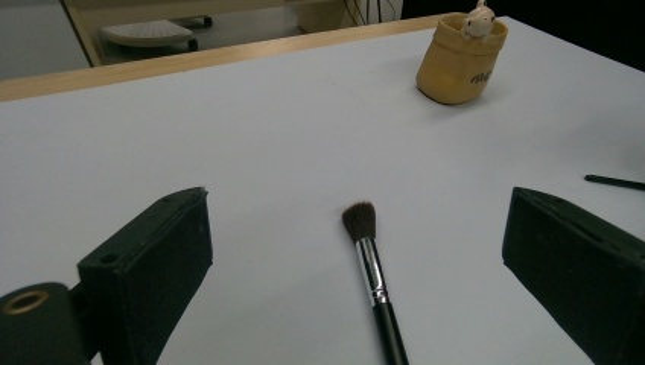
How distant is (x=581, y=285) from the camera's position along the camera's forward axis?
70 millimetres

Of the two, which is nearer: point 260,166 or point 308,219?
point 308,219

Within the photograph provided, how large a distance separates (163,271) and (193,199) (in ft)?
0.071

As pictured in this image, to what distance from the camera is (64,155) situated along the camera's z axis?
0.908 feet

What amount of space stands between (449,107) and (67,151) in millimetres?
380

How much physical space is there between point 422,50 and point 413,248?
1.174 ft

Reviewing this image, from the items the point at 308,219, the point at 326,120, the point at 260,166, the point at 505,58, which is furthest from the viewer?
the point at 505,58

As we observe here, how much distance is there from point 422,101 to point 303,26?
1981mm

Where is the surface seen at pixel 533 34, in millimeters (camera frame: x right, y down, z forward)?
(365, -257, 569)

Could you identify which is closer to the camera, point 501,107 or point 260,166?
point 260,166

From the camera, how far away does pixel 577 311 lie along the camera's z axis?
0.072 m

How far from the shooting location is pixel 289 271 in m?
0.214

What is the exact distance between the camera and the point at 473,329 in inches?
7.65

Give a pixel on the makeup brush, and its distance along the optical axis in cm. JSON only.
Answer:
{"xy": [371, 269], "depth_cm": 21.0}

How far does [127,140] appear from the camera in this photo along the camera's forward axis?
29.6 cm

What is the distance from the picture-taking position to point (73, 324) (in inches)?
2.08

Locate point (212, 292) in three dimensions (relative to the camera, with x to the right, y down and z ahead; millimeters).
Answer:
(-67, 67, 200)

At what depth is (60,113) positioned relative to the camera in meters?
0.319
